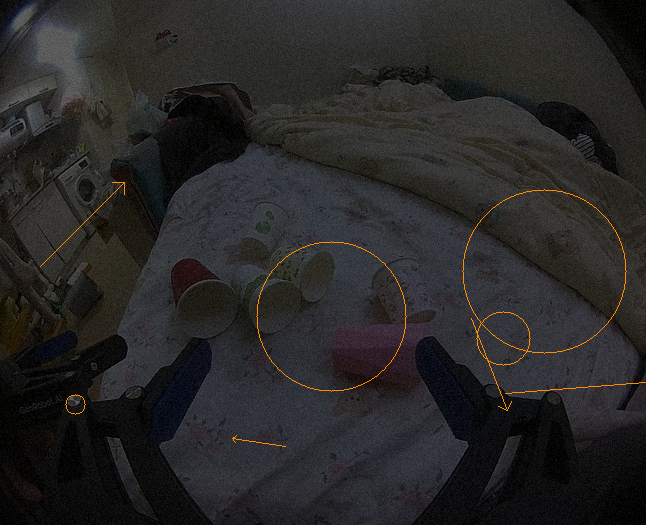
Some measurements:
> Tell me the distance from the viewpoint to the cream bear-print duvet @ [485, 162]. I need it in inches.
Approx. 17.6 inches.
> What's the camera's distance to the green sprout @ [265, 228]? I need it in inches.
Approx. 15.7 inches.
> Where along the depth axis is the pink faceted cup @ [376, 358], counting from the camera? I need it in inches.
Approx. 8.9 inches.
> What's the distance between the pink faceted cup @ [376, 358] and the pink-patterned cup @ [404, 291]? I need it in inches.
Approx. 3.3 inches.
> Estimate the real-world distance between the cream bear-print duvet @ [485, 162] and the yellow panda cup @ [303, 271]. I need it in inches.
Approx. 20.2 inches.
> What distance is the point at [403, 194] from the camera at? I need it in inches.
Approx. 18.9 inches.
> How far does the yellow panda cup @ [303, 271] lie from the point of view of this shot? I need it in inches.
Approx. 12.1 inches.
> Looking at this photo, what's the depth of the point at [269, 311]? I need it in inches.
Approx. 11.8 inches.
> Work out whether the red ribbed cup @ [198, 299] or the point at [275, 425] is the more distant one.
The red ribbed cup @ [198, 299].
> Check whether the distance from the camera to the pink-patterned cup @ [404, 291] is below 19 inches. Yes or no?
Yes.
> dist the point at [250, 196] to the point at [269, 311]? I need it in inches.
Approx. 14.5 inches.
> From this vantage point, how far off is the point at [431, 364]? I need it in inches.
Approx. 3.7 inches.
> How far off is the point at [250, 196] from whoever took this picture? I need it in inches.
Approx. 22.6 inches.
